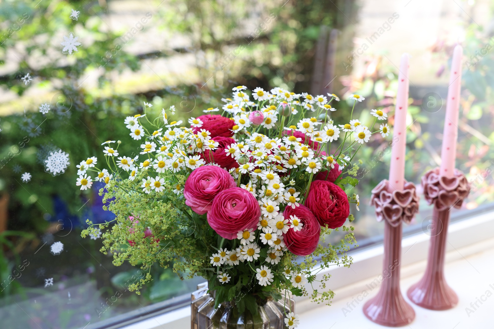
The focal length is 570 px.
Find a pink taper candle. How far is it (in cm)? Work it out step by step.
Location: (400, 129)
Edge pixels: (396, 189), (405, 54)
Size in pixels = √((405 - 396)² + (189 - 54)²) = 135 px
Real size ≈ 21.2 cm
Depth = focal length × real size / size in pixels = 570 × 21.2 / 135 = 89.5 cm
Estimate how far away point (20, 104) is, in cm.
79.5
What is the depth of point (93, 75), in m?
0.836
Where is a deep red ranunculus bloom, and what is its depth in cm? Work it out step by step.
Location: (233, 212)
Edge pixels: (211, 227), (255, 198)
Size in pixels = √((255 - 211)² + (227 - 198)²) = 53 px
Real size ≈ 6.0 cm
Depth = focal length × real size / size in pixels = 570 × 6.0 / 53 = 64.5 cm
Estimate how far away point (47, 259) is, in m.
0.844
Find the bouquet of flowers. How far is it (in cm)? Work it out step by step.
Location: (234, 194)
Edge pixels: (89, 221), (355, 182)
Size in pixels = √((355 - 89)² + (221 - 182)²) = 269 px
Real size ≈ 33.2 cm
Depth = focal length × real size / size in pixels = 570 × 33.2 / 269 = 70.3 cm
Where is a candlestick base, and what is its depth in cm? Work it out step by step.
Location: (433, 294)
Edge pixels: (408, 289), (457, 299)
Size in pixels = √((457 - 408)² + (299 - 289)²) = 50 px
Real size ≈ 8.9 cm
Depth = focal length × real size / size in pixels = 570 × 8.9 / 50 = 101.5 cm
